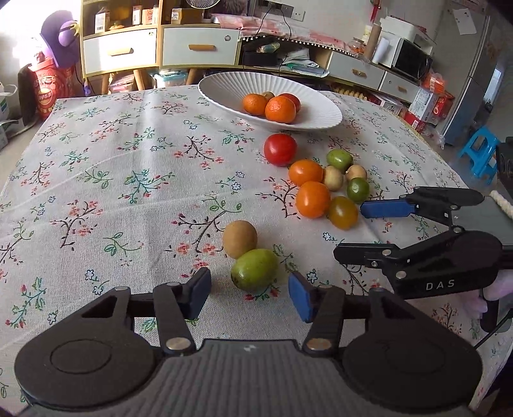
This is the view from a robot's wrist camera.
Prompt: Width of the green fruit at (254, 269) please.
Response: 0.029 meters

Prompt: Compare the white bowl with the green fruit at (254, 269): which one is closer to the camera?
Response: the green fruit

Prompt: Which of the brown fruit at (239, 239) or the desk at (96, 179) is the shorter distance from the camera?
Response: the brown fruit

